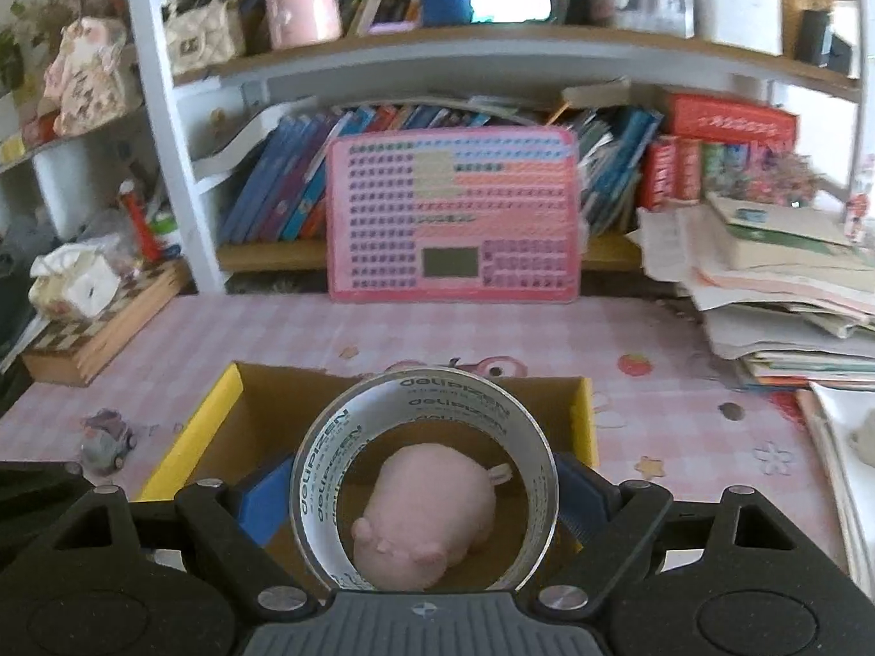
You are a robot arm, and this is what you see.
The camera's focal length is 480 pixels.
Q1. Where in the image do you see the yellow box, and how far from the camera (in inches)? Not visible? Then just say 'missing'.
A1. (x=580, y=426), 10.1 in

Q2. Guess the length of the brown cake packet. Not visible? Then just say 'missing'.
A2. missing

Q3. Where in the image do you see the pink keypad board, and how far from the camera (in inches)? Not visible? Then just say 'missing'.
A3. (x=454, y=215), 22.6 in

